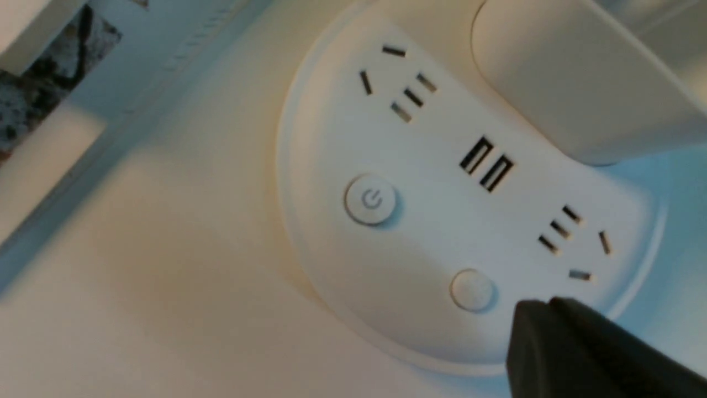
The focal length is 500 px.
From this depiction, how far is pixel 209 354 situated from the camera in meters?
0.166

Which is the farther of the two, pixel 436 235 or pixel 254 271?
pixel 254 271

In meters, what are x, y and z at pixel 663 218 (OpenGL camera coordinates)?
(0.097, -0.003, -0.164)

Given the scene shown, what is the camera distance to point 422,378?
0.175m

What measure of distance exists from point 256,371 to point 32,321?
0.072 m

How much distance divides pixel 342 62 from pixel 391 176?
0.123ft

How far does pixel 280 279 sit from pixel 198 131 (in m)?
0.058

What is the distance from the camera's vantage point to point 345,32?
0.500 feet

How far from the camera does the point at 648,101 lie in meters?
0.115

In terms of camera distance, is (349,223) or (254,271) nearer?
(349,223)

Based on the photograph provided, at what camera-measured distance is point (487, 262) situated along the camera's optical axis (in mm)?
151

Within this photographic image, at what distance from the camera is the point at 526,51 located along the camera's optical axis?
131 mm

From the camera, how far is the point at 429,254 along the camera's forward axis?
14.9 centimetres

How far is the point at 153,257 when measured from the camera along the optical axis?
16.6 centimetres

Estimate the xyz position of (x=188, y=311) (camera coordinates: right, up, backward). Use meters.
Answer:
(-0.058, -0.034, -0.166)

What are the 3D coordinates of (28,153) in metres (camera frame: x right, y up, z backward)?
(-0.108, 0.017, -0.162)

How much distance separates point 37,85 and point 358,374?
143mm

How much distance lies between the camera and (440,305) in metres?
0.149

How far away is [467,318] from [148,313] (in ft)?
0.335

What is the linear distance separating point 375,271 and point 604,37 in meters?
0.083

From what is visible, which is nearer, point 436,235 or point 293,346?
point 436,235
